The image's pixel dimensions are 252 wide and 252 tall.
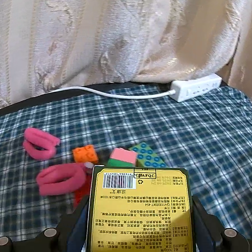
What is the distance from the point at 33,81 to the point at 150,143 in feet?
1.01

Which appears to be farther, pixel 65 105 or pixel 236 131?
pixel 65 105

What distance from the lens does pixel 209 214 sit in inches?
3.11

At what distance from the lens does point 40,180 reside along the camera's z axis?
20.2 cm

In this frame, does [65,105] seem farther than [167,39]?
No

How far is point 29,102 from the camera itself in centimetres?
38.4

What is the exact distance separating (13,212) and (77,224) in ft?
0.58

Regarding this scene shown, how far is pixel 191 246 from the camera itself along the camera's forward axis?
7.5 cm

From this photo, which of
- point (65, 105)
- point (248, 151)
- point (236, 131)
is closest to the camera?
point (248, 151)

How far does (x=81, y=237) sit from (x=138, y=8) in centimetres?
33.5

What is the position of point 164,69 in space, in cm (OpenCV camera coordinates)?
(9.1, -14.4, 41.1)

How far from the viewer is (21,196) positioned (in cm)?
20.0

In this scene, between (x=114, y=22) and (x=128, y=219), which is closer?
(x=128, y=219)

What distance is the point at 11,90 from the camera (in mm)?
362

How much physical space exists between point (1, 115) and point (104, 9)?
0.34 metres

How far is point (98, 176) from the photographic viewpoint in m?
0.10

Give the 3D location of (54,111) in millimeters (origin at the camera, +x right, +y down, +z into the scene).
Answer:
(-154, -34, 353)

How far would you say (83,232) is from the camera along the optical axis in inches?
3.27

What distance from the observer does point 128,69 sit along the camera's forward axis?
373mm

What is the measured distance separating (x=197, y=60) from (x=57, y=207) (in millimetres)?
394

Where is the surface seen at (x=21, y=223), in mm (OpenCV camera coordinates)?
(-139, 118, 169)

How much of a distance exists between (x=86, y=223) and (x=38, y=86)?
385 mm

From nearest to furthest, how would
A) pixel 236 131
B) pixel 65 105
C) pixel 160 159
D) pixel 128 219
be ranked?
1. pixel 128 219
2. pixel 160 159
3. pixel 236 131
4. pixel 65 105
